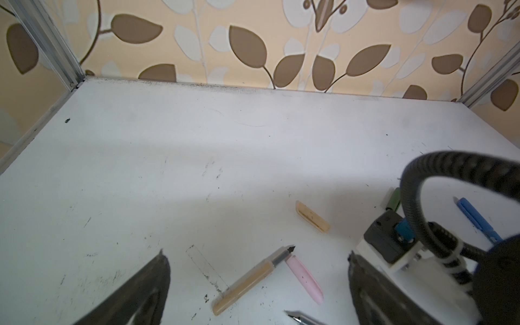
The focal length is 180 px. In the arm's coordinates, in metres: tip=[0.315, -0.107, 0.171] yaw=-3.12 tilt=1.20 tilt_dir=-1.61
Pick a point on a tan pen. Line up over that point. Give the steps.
Tan pen: at (247, 281)
Going straight down, the gripper lands at: (237, 306)
Error right in the picture ≈ 0.009 m
Error up in the picture ≈ 0.022 m
Picture right, in the arm's axes = (cos(yaw), sin(yaw)) = (cos(-3.12), sin(-3.12)) = (-1.000, -0.022)
Picture up, in the arm's axes = (-sin(yaw), cos(yaw)) = (0.022, -1.000)
Move = error right * picture right + error up * picture up = 0.009 * (-1.000, -0.022) + 0.022 * (0.022, -1.000) = (-0.009, -0.022) m
Target = tip + move = (0.315, -0.107) + (-0.009, -0.022) = (0.306, -0.129) m
Distance to move = sqrt((-0.009)^2 + (-0.022)^2) = 0.024 m
Lined up to begin with (within 0.02 m)? 0.024 >= 0.02, so no
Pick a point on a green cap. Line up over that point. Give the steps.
Green cap: at (394, 200)
Going straight down, the gripper lands at: (237, 306)
Error right in the picture ≈ 0.266 m
Error up in the picture ≈ 0.139 m
Picture right, in the arm's axes = (cos(yaw), sin(yaw)) = (cos(-3.12), sin(-3.12)) = (-1.000, -0.022)
Picture up, in the arm's axes = (-sin(yaw), cos(yaw)) = (0.022, -1.000)
Move = error right * picture right + error up * picture up = 0.266 * (-1.000, -0.022) + 0.139 * (0.022, -1.000) = (-0.263, -0.145) m
Target = tip + move = (0.315, -0.107) + (-0.263, -0.145) = (0.052, -0.252) m
Distance to move = sqrt((-0.263)^2 + (-0.145)^2) = 0.300 m
Lined up to begin with (within 0.02 m)? 0.300 >= 0.02, so no
